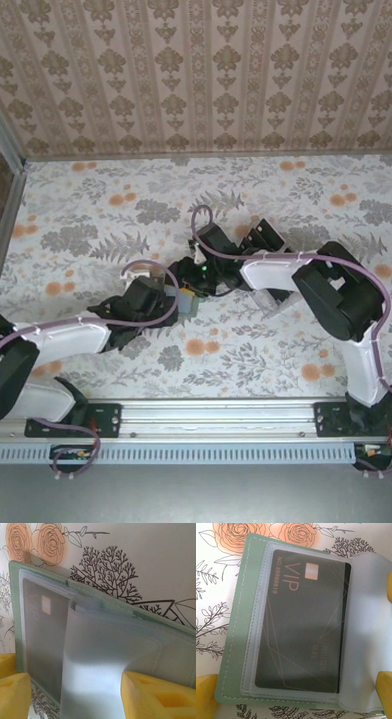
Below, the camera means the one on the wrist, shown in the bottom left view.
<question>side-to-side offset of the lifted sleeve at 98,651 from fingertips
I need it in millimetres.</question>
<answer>Maybe 11 millimetres to the right.</answer>
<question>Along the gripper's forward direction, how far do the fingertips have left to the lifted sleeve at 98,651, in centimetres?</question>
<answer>About 1 centimetre along the axis.</answer>
